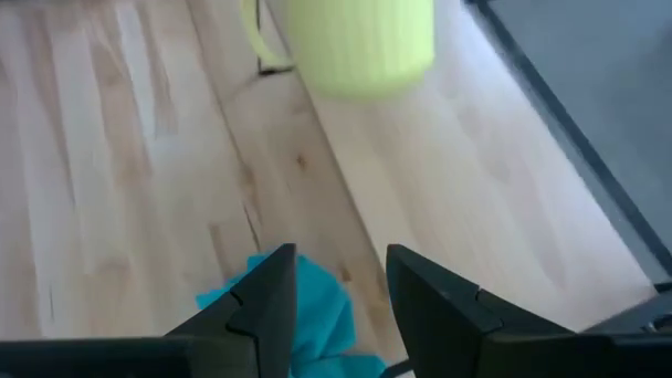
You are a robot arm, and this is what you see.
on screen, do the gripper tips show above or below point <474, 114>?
In the picture, the gripper tips are below point <474, 114>.
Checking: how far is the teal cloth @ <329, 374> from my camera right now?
Somewhere near 12.9 inches.
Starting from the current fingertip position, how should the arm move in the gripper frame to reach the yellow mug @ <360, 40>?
0.5 inches right, 2.6 inches up and 4.1 inches forward to get there.
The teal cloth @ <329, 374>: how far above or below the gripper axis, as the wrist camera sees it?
Just 8.3 inches down.
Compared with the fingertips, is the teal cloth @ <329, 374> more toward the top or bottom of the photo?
The teal cloth @ <329, 374> is nearer the bottom of the photo than the fingertips.
